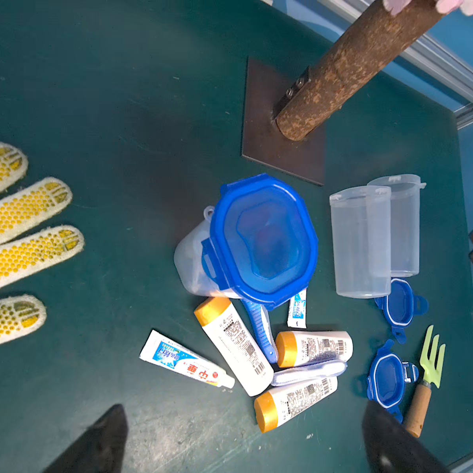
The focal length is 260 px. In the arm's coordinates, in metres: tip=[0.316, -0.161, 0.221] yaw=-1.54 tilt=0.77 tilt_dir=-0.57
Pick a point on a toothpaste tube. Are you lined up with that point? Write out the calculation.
Toothpaste tube: at (162, 352)
Spot straight below the gripper: (150, 337)
Error right in the picture ≈ 0.012 m
Error up in the picture ≈ -0.014 m
Picture right, in the arm's axes = (cos(yaw), sin(yaw)) = (cos(-1.54), sin(-1.54)) = (0.031, -1.000)
Picture up, in the arm's axes = (-sin(yaw), cos(yaw)) = (1.000, 0.031)
Move = error right · picture right + error up · picture up = 0.012 · (0.031, -1.000) + (-0.014) · (1.000, 0.031) = (-0.014, -0.012) m
New position = tip + move = (0.316, -0.161) + (-0.014, -0.012) = (0.302, -0.173) m
Distance to move = √((-0.014)² + (-0.012)²) = 0.018 m
Lined up (within 0.02 m)? 0.018 < 0.02, so yes
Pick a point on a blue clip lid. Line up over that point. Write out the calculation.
Blue clip lid: at (262, 245)
Spot straight below the gripper: (150, 337)
Error right in the picture ≈ 0.054 m
Error up in the picture ≈ 0.071 m
Picture right, in the arm's axes = (cos(yaw), sin(yaw)) = (cos(-1.54), sin(-1.54)) = (0.031, -1.000)
Picture up, in the arm's axes = (-sin(yaw), cos(yaw)) = (1.000, 0.031)
Move = error right · picture right + error up · picture up = 0.054 · (0.031, -1.000) + 0.071 · (1.000, 0.031) = (0.073, -0.052) m
New position = tip + move = (0.316, -0.161) + (0.073, -0.052) = (0.389, -0.213) m
Distance to move = √(0.073² + (-0.052)²) = 0.090 m
Lined up before moving (within 0.02 m)? 0.090 ≥ 0.02, so no
